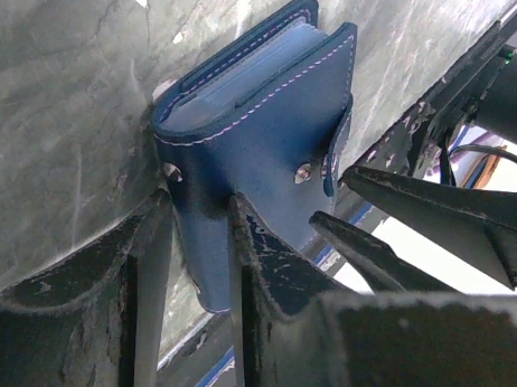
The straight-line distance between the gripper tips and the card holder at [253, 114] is 3 centimetres.
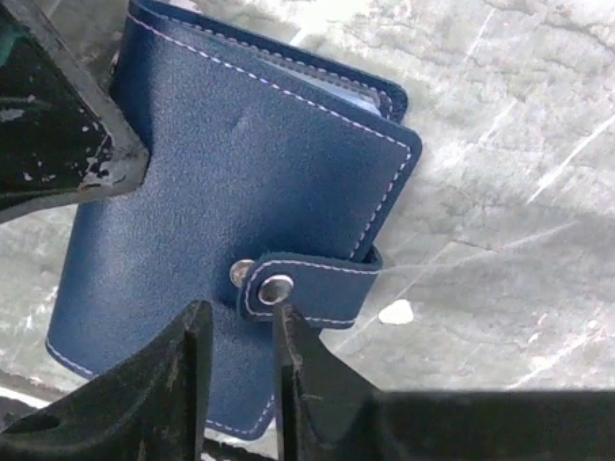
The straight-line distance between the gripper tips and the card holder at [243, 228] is 2 centimetres.
